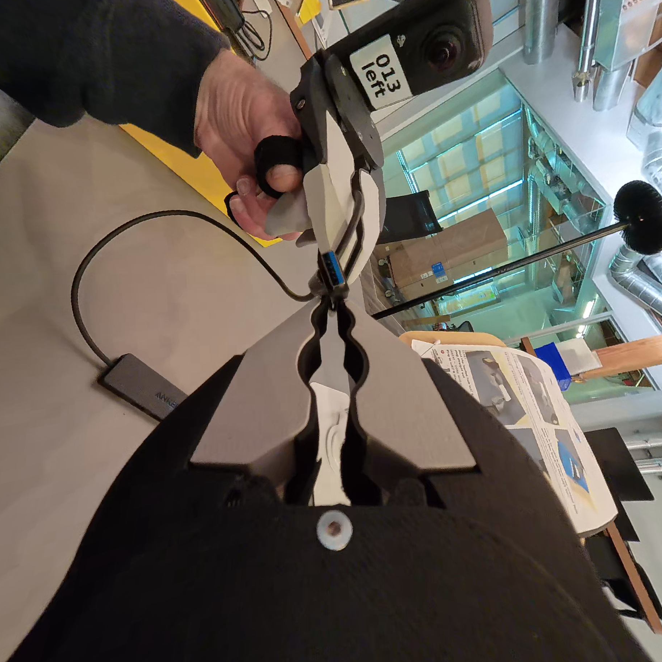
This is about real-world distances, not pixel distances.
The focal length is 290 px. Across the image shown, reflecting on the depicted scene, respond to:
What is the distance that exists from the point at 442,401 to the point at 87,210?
0.357m

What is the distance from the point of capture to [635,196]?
59.13 inches

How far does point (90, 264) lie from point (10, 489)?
0.593 ft

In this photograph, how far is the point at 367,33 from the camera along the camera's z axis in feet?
0.585

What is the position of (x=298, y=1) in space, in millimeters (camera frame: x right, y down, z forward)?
(-110, -1111, 984)

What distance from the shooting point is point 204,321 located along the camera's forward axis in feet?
1.174

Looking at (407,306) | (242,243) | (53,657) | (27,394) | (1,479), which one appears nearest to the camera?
(53,657)

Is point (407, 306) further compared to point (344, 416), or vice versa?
point (407, 306)

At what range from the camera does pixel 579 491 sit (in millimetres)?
439

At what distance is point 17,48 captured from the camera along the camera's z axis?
0.570 feet

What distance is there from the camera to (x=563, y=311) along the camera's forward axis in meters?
4.589

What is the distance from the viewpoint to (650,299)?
2.895m

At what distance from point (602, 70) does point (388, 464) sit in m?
4.877

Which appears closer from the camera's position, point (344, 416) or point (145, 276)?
point (145, 276)

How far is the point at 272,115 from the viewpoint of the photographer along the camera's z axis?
0.602 ft

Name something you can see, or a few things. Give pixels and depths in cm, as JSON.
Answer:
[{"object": "dark grey hub", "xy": [136, 387], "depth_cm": 26.2}]

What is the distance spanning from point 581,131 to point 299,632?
456.5cm

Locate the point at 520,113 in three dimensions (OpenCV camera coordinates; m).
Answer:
(2.984, -3.420, 4.577)
